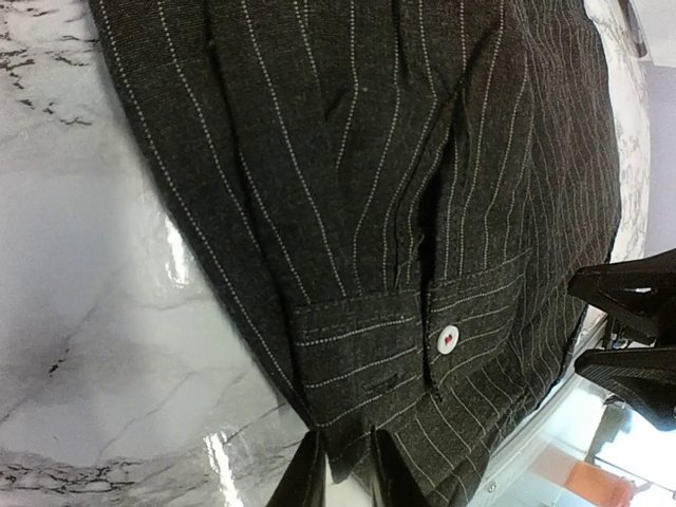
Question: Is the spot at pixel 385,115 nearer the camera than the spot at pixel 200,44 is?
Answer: no

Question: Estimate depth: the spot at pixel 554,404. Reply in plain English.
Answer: The estimated depth of the spot at pixel 554,404 from the camera is 28.7 centimetres.

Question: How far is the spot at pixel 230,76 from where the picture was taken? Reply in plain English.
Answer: The spot at pixel 230,76 is at a depth of 6.6 centimetres.

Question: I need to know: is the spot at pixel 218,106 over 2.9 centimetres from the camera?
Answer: yes

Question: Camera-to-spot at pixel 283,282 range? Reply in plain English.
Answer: The spot at pixel 283,282 is at a depth of 8.5 centimetres.

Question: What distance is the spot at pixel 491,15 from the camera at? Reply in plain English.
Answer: In camera coordinates, the spot at pixel 491,15 has a depth of 7.2 centimetres.

